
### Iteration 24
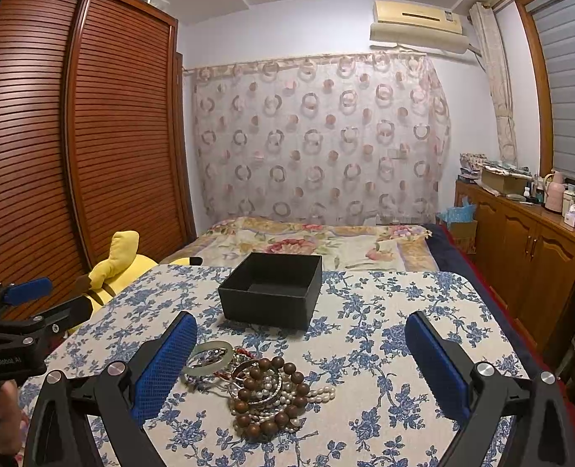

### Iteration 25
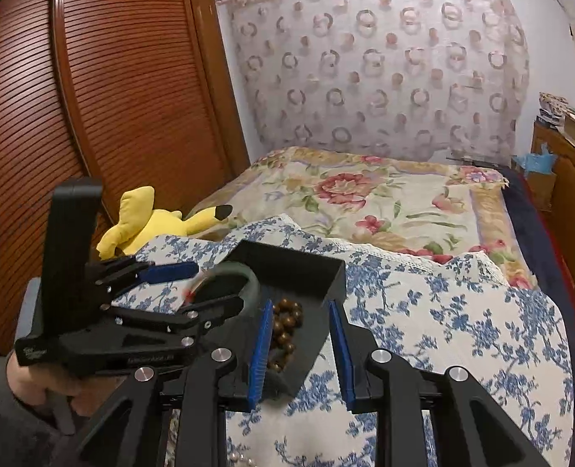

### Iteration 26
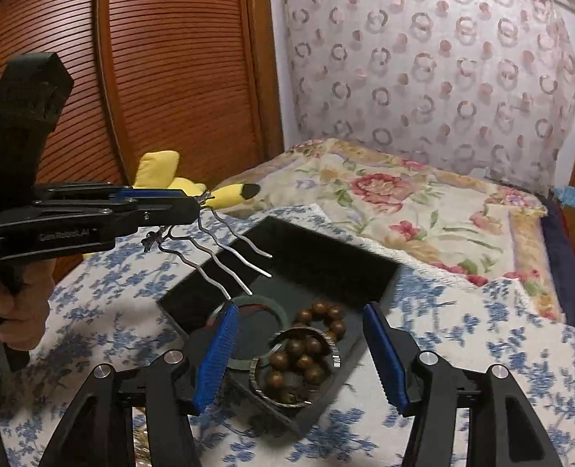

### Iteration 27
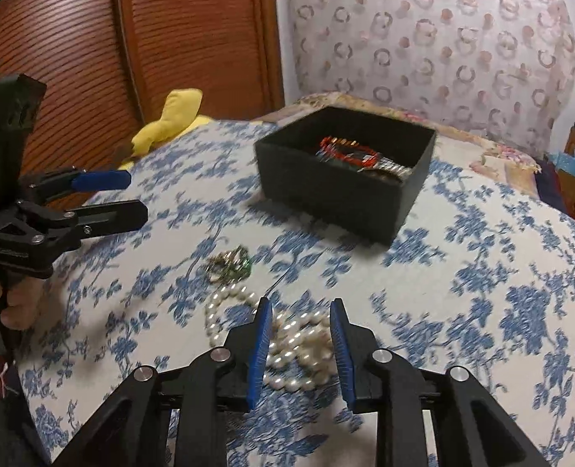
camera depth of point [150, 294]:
0.6 ft
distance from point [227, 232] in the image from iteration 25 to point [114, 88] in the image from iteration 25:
2.4 ft
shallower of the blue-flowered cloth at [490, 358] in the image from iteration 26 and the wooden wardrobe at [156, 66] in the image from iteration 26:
the blue-flowered cloth
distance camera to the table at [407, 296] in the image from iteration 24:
1.3 ft
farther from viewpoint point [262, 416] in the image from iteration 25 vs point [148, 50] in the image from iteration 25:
point [148, 50] in the image from iteration 25
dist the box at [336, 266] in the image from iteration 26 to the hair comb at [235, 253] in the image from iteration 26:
0.3 ft
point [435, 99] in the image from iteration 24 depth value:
5.6 ft
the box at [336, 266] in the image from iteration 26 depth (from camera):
0.7 ft
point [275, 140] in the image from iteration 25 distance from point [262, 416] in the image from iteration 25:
7.5 ft
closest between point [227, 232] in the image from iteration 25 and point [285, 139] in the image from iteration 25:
point [227, 232] in the image from iteration 25
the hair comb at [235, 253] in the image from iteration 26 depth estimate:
0.7 ft
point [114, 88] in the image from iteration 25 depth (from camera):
2.2 ft
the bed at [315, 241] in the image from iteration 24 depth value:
4.5 ft
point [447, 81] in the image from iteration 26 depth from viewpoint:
4.2 ft
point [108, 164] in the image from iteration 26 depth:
2.3 ft
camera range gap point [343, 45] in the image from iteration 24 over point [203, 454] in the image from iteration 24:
5.2 ft
